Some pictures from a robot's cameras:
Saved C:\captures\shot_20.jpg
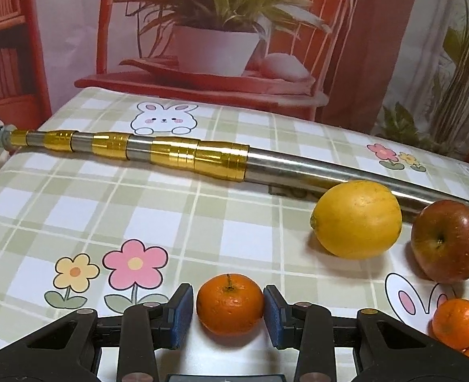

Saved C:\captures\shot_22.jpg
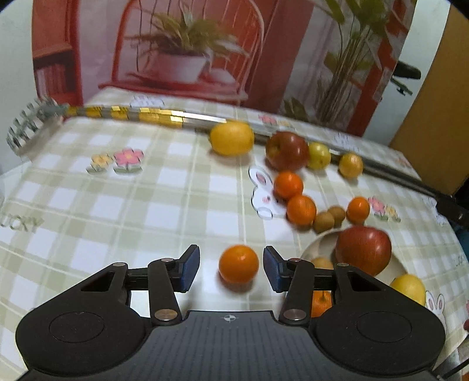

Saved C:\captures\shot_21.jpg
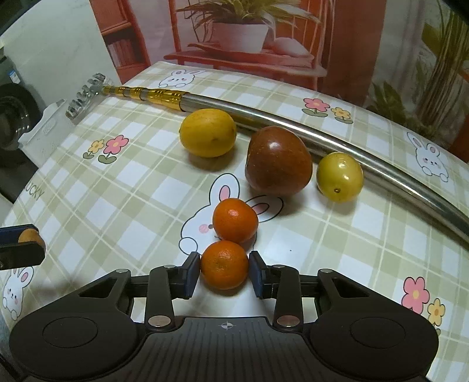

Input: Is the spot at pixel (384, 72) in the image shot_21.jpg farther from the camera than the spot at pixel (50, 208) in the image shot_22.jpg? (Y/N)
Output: Y
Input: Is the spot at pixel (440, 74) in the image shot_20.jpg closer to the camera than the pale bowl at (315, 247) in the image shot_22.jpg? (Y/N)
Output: N
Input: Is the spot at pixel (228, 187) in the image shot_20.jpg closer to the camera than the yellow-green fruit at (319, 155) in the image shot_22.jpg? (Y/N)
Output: Y
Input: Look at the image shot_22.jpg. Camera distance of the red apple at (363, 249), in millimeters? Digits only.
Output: 183
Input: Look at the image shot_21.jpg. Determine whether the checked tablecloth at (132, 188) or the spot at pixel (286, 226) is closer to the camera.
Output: spot at pixel (286, 226)
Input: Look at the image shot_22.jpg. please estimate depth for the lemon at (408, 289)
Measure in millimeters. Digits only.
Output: 160
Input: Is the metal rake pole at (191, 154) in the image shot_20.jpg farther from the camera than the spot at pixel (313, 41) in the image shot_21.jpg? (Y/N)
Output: N
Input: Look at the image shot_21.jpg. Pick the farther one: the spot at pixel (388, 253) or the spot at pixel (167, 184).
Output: spot at pixel (167, 184)
